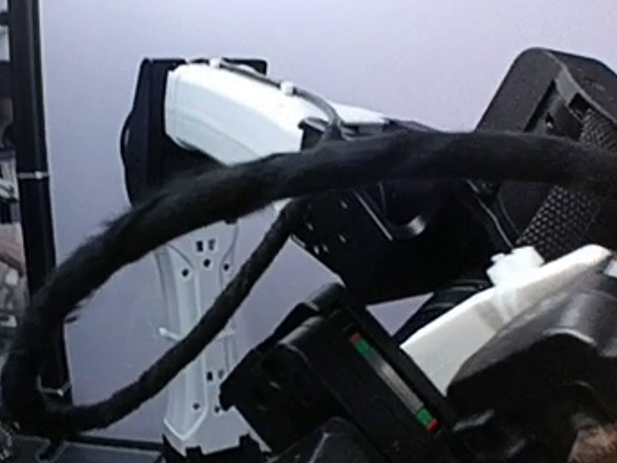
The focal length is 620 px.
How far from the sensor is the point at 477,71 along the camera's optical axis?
2.134ft

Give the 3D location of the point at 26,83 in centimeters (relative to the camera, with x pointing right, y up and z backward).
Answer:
(-33.1, 18.2, -66.8)

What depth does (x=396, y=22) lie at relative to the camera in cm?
64.7

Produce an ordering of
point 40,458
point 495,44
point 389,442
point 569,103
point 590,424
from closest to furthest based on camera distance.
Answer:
point 590,424 → point 389,442 → point 569,103 → point 495,44 → point 40,458

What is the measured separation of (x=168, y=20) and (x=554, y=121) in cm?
57.4

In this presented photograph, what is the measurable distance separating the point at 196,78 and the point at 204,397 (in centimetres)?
24.6

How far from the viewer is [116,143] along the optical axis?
0.688 meters

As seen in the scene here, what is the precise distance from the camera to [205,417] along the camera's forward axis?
18.61 inches

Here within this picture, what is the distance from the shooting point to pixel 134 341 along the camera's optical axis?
0.737 metres

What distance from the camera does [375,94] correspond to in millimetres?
663

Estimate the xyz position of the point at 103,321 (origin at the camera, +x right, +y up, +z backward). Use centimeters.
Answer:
(-25.6, -11.2, -73.6)

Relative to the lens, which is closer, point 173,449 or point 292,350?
point 292,350

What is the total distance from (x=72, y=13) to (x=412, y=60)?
39.4 cm

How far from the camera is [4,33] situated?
2.545ft

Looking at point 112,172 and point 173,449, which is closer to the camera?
point 173,449

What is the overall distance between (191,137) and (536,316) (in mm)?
328

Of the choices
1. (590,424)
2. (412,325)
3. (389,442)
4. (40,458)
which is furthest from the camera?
(40,458)

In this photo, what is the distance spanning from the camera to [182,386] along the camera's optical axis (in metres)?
0.475

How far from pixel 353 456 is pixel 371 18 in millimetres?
595

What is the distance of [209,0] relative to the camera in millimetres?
653

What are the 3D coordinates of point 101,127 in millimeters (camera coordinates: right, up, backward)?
(-238, 125, -686)

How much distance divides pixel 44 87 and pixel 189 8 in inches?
7.92
